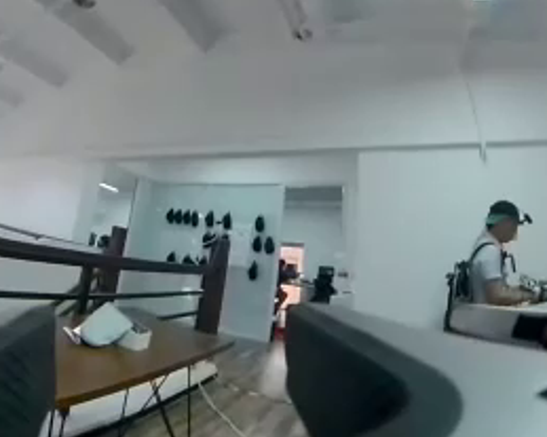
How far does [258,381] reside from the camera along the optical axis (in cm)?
308.9

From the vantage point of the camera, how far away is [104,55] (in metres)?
3.688

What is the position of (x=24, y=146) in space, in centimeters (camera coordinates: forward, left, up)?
(433.4, 432.3, 113.5)

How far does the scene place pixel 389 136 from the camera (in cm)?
278.2

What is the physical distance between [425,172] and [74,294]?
107.49 inches

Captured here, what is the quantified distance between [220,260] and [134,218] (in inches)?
116.48

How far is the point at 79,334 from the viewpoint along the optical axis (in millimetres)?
978

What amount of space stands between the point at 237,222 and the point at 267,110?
94.21 inches

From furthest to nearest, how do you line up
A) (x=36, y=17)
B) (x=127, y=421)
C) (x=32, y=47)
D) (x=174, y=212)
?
(x=174, y=212), (x=32, y=47), (x=36, y=17), (x=127, y=421)

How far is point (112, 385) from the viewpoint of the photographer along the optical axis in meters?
0.751

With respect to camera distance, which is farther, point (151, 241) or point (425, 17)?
point (151, 241)

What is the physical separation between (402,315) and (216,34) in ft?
11.629

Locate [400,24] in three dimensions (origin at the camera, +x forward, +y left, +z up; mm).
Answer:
(2858, -1372, 1839)

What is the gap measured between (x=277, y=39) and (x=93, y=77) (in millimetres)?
3002

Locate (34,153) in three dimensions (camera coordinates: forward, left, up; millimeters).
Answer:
(4187, 3902, 972)

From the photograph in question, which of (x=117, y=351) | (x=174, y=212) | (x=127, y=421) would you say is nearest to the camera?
(x=117, y=351)

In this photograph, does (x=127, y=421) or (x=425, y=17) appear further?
(x=425, y=17)

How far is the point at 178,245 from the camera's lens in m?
5.387

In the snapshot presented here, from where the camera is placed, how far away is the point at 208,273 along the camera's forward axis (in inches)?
113.58

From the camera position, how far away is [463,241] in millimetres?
2567

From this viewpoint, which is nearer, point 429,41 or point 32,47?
point 429,41

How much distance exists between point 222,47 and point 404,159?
7.841 ft

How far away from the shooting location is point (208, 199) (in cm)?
538.9
